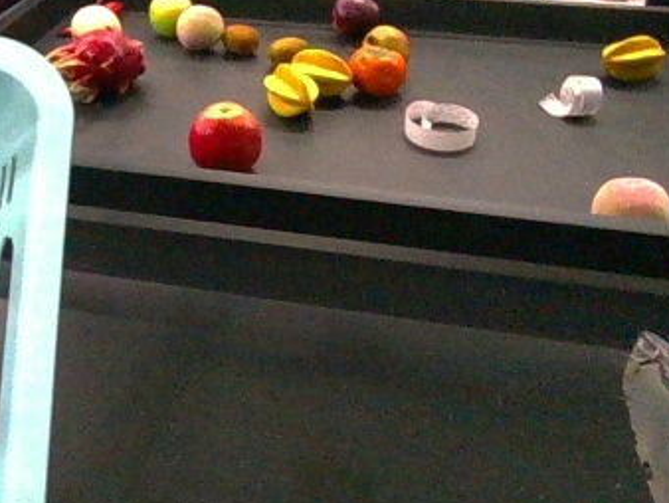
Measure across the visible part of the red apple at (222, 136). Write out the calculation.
Physical size ~ 9.3 cm
Edges: (189, 136), (262, 136)
Size in the image = 262 - 189 = 73 px
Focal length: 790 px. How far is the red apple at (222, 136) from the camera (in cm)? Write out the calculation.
Depth = focal length * physical size / size in the image = 790 * 9.3 / 73 = 100.6 cm
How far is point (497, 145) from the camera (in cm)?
106.8
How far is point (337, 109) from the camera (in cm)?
116.7
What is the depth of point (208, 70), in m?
1.300
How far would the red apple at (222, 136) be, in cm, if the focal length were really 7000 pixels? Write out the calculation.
Depth = focal length * physical size / size in the image = 7000 * 9.3 / 73 = 891.8 cm
